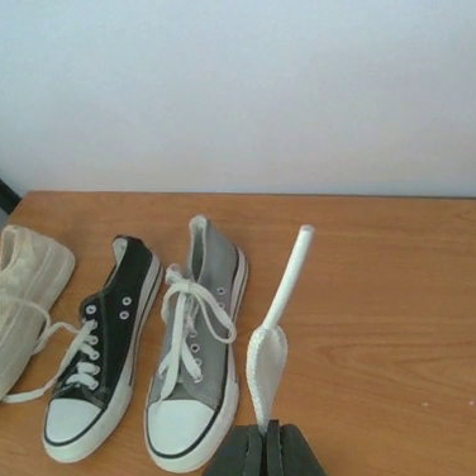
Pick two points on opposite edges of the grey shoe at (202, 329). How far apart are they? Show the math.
True size ≈ 24.0 cm
Edges: (181, 471), (218, 232)
Size in pixels = √((218 − 181)² + (471 − 232)²) = 242 px
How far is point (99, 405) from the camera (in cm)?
48.8
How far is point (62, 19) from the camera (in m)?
0.49
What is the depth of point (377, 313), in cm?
47.5
